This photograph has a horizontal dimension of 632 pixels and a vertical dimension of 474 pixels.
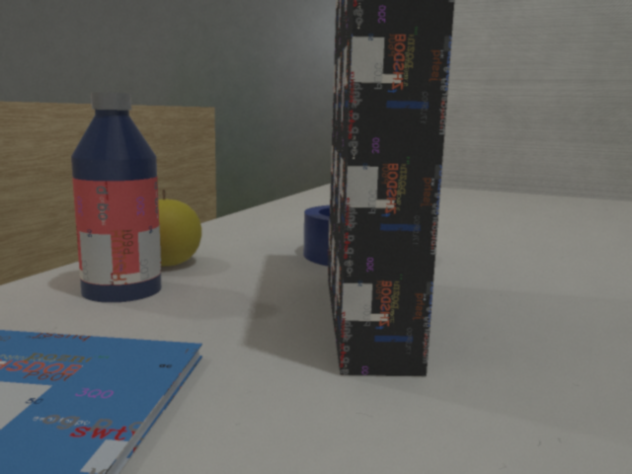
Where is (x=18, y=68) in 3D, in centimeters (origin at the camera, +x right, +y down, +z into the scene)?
(-178.4, -100.9, 329.6)

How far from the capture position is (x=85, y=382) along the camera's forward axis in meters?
0.29

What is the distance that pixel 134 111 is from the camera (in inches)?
43.88

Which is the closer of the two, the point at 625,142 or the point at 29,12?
the point at 625,142

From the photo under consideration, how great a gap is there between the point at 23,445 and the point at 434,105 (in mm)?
256

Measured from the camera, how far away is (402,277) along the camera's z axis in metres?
0.32

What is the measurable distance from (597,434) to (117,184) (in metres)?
0.36

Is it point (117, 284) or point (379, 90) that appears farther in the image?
point (117, 284)

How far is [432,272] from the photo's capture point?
12.44 inches

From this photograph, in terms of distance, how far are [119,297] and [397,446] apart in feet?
0.89

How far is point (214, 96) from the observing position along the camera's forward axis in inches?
122.71

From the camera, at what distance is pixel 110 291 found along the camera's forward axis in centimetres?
44.1

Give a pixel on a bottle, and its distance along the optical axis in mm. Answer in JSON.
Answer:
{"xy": [116, 205], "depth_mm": 426}

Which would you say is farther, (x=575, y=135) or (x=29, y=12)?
(x=29, y=12)

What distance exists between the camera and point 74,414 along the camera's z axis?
0.27 metres

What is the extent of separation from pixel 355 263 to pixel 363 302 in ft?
0.08

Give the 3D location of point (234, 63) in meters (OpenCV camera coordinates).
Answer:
(-0.453, -0.963, 3.057)

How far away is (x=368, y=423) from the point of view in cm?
28.0
